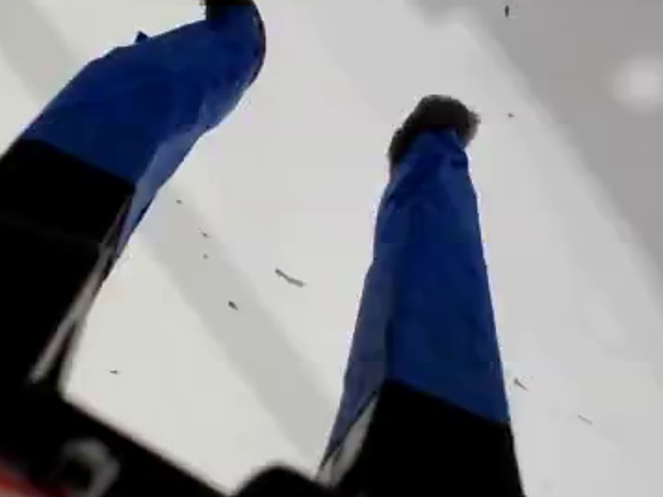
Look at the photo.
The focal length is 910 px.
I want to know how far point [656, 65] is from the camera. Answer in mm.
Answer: approximately 204 mm
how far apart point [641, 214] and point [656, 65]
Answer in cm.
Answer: approximately 3.9 cm
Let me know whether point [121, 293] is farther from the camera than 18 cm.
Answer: yes
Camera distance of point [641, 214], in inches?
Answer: approximately 8.8 in
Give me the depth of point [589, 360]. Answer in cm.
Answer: approximately 25.3 cm
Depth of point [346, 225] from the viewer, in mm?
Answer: approximately 276 mm
